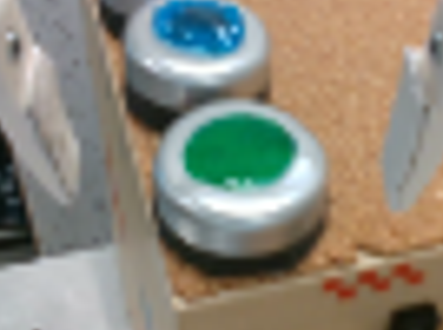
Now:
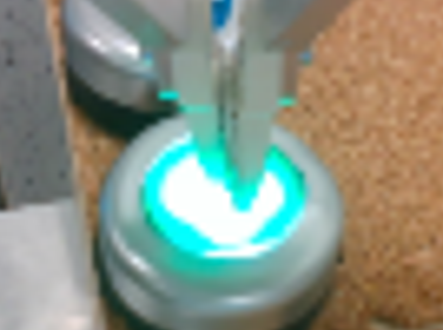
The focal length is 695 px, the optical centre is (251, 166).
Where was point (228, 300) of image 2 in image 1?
[248, 220]
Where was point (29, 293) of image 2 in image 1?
[77, 329]
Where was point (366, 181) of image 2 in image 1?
[352, 159]
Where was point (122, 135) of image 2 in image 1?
hidden
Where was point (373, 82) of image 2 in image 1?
[356, 92]
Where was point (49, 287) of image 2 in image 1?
[95, 322]
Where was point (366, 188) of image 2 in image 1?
[352, 164]
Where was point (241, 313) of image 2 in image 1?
[258, 230]
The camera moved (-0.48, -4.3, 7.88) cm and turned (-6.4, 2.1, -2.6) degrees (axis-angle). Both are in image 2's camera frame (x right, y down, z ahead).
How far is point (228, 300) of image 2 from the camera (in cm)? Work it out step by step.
Same point in image 1: (248, 220)
Lens distortion: small
With the camera's turn undone = (248, 220) rotated by (6.4, -2.1, 2.6) degrees = (222, 142)
Disparity in y = 142 - 300 = -158 px
Pixels from centre = 142 - 166 = -24 px
Depth = (focal length · move down - pixels from centre · move ahead) / disparity = (695 · (-4.3) - (-24) · 7.88) / (-158) = (-2988.5 - (-189.12)) / (-158) = -2799.38 / (-158) = 17.7 cm
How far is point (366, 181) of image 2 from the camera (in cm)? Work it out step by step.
Same point in image 1: (352, 159)
Lens distortion: small
With the camera's turn undone = (352, 159) rotated by (6.4, -2.1, 2.6) degrees = (329, 85)
Disparity in y = 85 - 181 = -96 px
Pixels from centre = 85 - 166 = -81 px
Depth = (focal length · move down - pixels from centre · move ahead) / disparity = (695 · (-4.3) - (-81) · 7.88) / (-96) = (-2988.5 - (-638.28)) / (-96) = -2350.22 / (-96) = 24.5 cm
